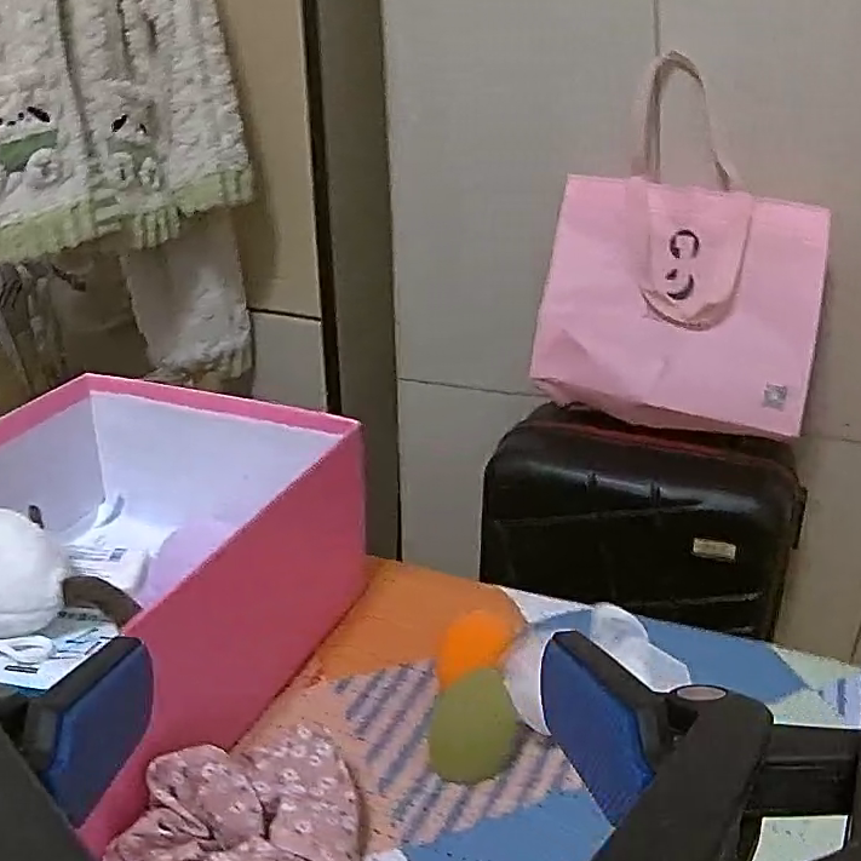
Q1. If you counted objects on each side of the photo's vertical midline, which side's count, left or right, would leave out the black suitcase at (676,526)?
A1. Left.

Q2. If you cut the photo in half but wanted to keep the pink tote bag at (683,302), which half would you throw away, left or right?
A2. Left.

